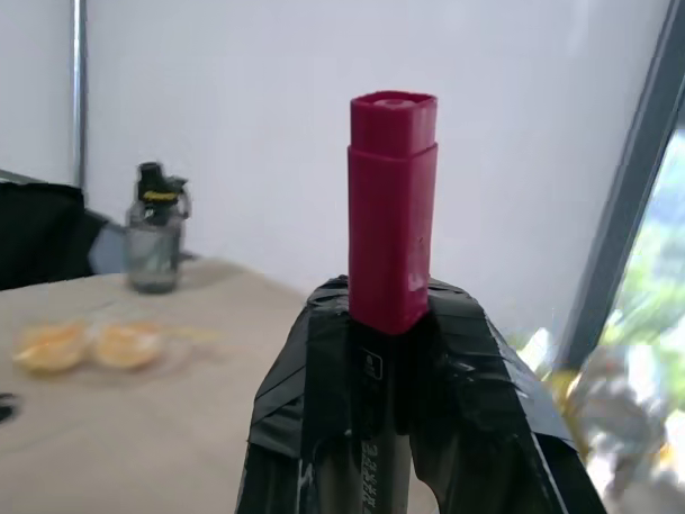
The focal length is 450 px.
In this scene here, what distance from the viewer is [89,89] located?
1.13 meters

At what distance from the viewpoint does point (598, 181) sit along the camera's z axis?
641mm

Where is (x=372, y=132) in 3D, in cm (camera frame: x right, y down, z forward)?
(0.4, -1.7, 6.2)

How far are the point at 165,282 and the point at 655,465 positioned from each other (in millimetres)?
636

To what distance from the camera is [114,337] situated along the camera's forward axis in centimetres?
47.1

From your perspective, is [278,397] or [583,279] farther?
[583,279]

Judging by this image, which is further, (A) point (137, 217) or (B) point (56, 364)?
(A) point (137, 217)

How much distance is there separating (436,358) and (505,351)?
0.41 inches

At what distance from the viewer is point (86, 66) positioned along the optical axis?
1120 millimetres

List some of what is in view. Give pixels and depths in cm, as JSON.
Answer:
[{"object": "pen", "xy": [393, 249], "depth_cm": 6.6}]

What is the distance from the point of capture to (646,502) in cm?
32.1

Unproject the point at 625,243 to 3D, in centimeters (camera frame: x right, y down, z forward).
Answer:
(40.6, -1.9, 64.5)

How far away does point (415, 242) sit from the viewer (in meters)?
0.07

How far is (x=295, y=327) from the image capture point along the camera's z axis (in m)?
0.08

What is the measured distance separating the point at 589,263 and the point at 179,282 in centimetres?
64.4

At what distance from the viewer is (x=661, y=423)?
31.3 centimetres

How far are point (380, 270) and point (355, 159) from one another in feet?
0.06
